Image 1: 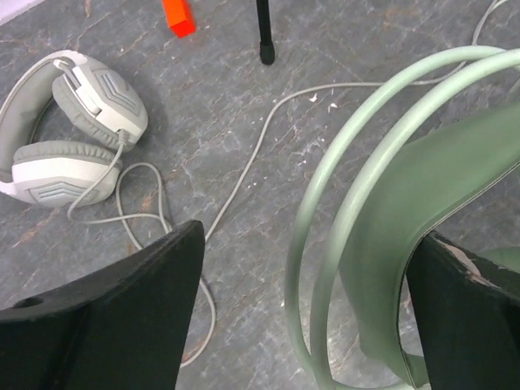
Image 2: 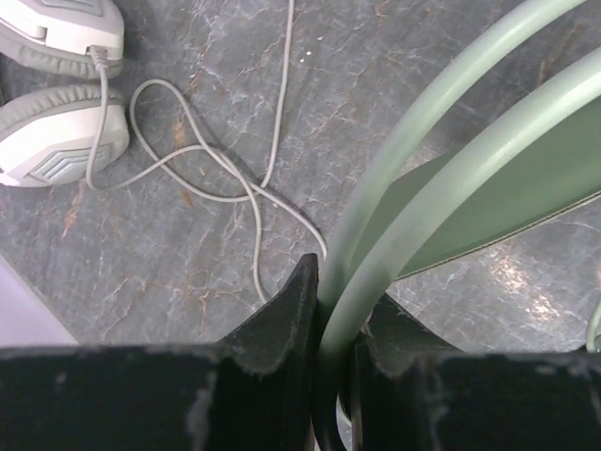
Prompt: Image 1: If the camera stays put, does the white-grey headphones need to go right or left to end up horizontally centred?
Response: right

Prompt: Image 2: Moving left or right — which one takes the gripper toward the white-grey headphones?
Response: left

